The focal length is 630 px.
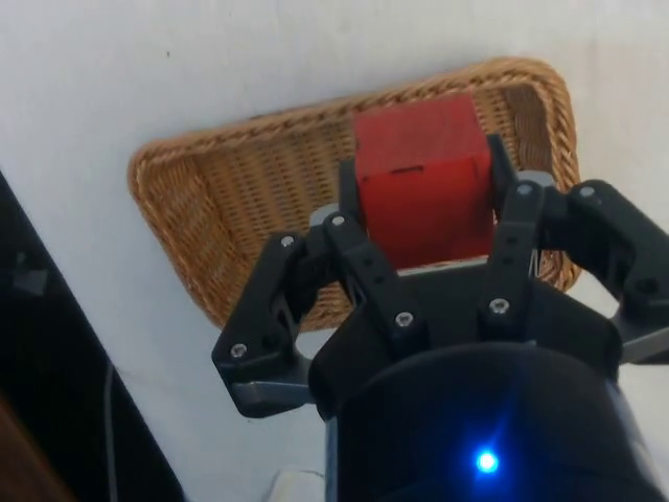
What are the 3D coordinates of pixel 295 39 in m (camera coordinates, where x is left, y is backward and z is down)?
(0.029, -0.440, -0.153)

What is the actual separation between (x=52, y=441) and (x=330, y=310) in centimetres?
55.0

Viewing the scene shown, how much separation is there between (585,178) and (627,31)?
4.30 inches

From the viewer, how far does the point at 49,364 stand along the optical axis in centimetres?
76.6

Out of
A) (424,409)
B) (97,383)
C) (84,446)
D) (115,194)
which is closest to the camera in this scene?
(424,409)

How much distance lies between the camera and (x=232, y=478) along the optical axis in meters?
0.77

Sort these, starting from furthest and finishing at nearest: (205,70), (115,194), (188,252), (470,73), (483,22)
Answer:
1. (115,194)
2. (188,252)
3. (205,70)
4. (483,22)
5. (470,73)

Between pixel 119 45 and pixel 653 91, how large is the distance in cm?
37.3

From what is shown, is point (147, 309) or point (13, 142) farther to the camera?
point (147, 309)

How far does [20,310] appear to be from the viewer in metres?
0.71

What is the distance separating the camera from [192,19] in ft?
1.44

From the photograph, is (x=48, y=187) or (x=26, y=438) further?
(x=26, y=438)

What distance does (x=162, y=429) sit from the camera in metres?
0.72

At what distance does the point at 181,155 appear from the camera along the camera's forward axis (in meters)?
0.43

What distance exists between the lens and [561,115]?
0.39m

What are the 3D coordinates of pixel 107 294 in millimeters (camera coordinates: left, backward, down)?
(217, -604, 30)

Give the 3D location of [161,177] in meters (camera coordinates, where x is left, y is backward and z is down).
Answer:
(0.126, -0.458, -0.061)

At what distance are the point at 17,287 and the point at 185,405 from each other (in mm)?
220

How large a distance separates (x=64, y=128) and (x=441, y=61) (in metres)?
0.29

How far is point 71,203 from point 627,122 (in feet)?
1.45

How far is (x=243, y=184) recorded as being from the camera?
0.50 meters

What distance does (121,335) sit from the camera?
63.6cm
